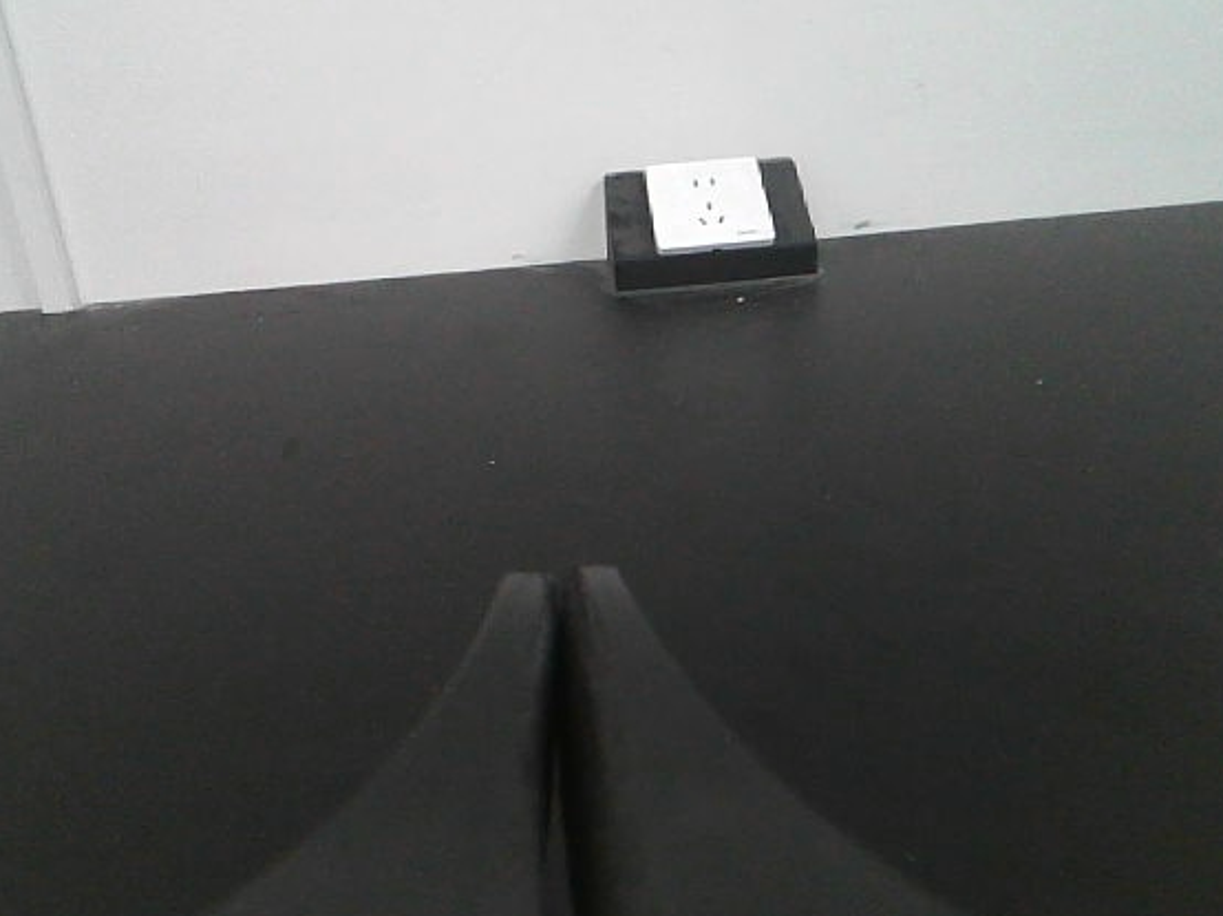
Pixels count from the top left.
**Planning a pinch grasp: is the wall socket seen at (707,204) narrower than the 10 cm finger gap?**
Yes.

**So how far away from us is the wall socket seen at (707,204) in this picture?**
0.802 m.

